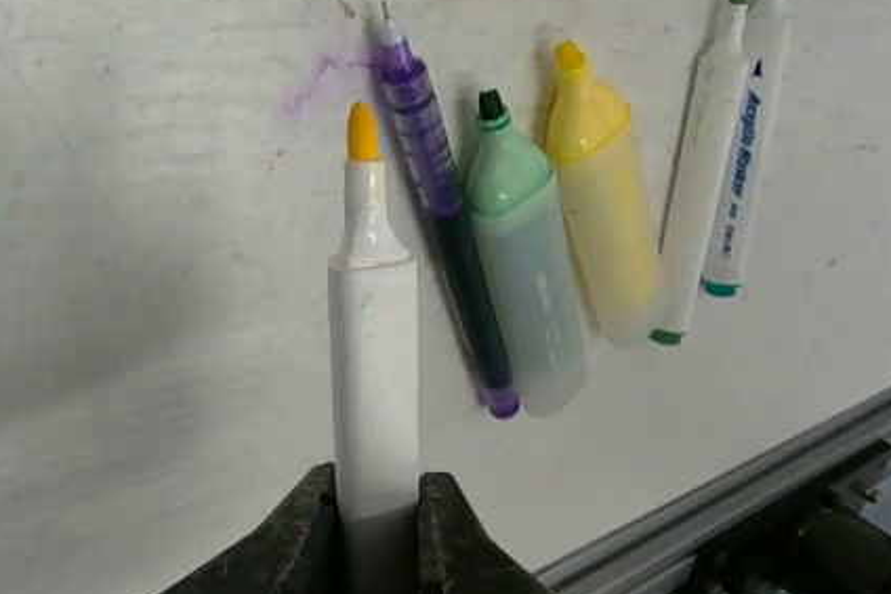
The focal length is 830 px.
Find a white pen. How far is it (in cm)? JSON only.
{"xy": [375, 273], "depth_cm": 10.9}
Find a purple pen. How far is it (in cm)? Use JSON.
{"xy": [408, 85], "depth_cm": 16.0}
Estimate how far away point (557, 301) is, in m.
0.215
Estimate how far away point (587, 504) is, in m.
0.318
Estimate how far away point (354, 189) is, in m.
0.107
